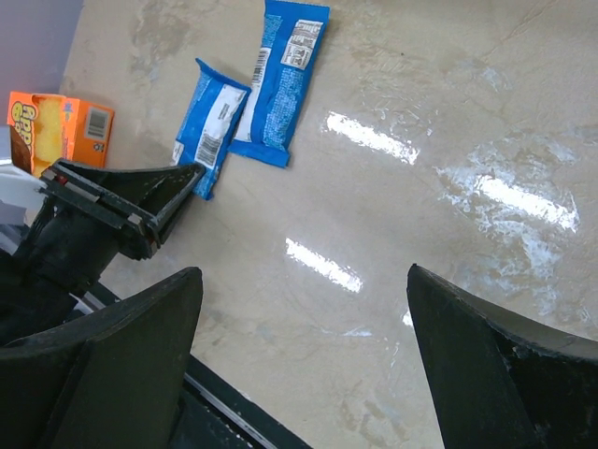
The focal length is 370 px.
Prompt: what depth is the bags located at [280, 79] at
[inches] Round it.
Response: 13in.

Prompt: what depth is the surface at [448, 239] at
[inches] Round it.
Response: 11in.

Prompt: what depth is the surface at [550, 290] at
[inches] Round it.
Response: 10in.

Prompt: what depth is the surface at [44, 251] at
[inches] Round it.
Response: 11in.

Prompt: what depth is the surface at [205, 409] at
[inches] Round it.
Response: 15in.

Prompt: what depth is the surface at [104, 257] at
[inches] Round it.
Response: 12in.

